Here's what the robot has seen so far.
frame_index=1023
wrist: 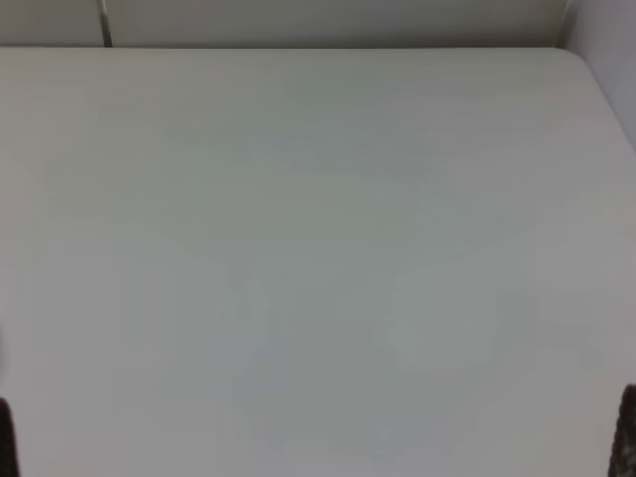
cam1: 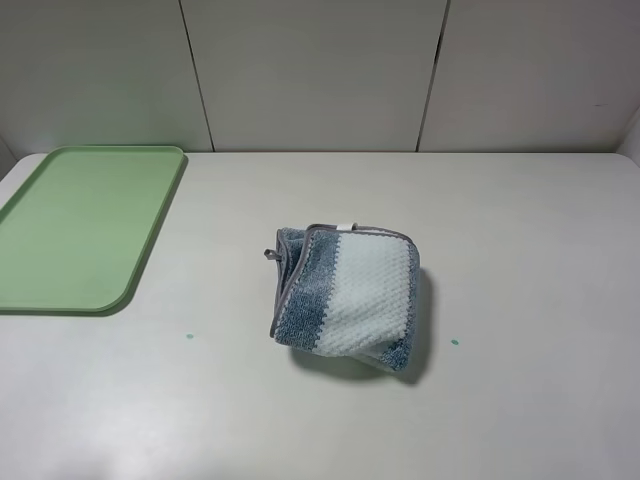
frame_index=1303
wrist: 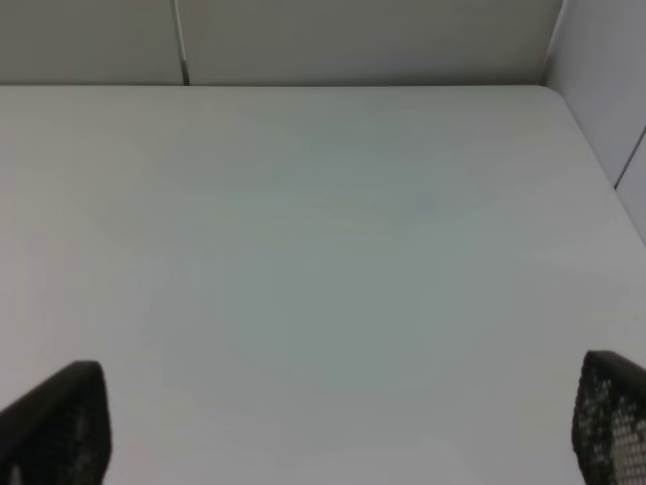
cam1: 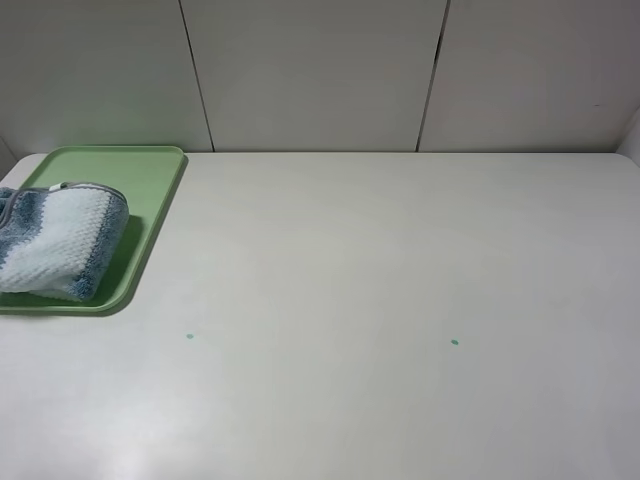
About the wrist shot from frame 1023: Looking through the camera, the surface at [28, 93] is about 59 cm away.
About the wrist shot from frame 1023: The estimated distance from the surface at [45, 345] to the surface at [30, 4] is 30 cm.
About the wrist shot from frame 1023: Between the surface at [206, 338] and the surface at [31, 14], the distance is 33 cm.
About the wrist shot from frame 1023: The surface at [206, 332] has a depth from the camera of 45 cm.
